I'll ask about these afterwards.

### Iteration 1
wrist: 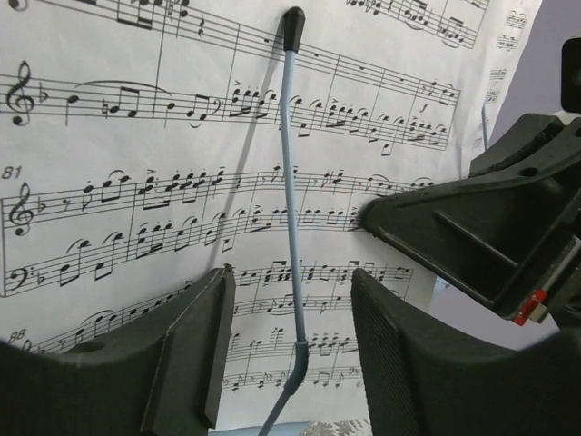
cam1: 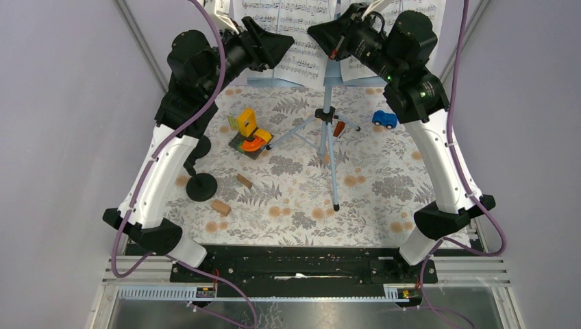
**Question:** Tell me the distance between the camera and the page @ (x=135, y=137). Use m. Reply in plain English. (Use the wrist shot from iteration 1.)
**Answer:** It's about 0.102 m away.


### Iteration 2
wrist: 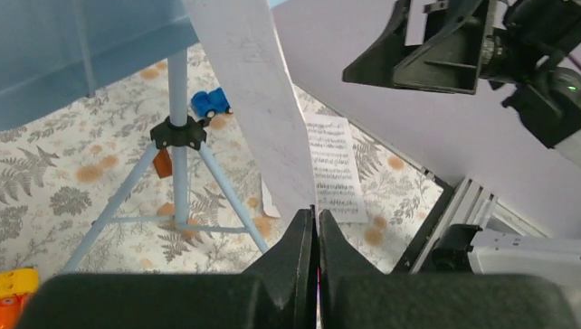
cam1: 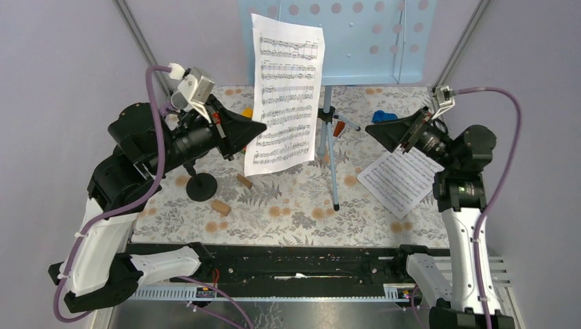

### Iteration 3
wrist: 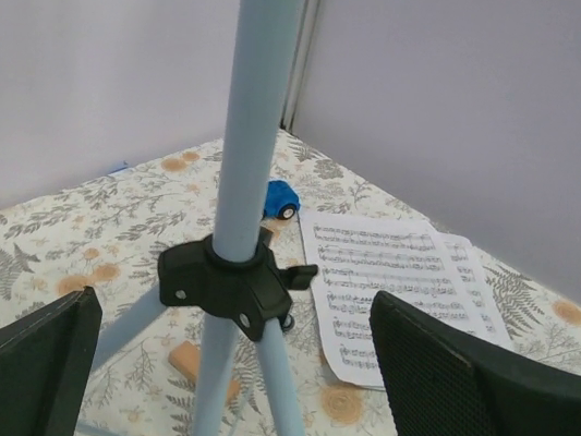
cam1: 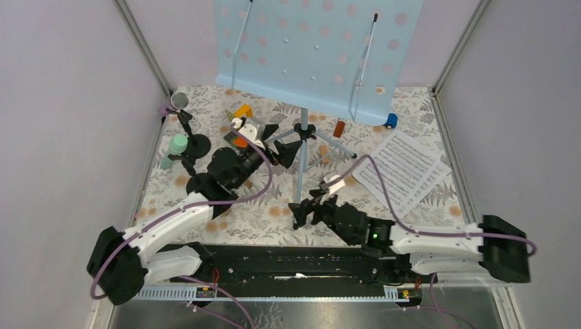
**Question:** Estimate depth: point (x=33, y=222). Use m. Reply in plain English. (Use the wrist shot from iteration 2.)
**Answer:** 0.639 m.

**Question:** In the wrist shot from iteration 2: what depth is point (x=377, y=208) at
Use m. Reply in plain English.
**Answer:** It's 0.793 m away.

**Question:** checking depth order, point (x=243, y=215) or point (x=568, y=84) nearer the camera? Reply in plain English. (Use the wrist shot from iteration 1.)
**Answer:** The closer one is point (x=243, y=215).

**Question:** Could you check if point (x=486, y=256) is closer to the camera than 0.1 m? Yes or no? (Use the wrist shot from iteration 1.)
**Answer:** No

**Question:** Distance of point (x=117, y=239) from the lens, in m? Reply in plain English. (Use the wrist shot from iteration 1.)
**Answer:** I'd estimate 0.109 m.

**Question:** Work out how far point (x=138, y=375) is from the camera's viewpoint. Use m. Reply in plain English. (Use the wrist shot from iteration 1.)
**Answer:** It's 0.061 m away.

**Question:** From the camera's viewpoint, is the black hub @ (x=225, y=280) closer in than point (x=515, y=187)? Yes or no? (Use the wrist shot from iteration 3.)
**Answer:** Yes

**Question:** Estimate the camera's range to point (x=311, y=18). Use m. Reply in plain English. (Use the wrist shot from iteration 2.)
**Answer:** 0.927 m.

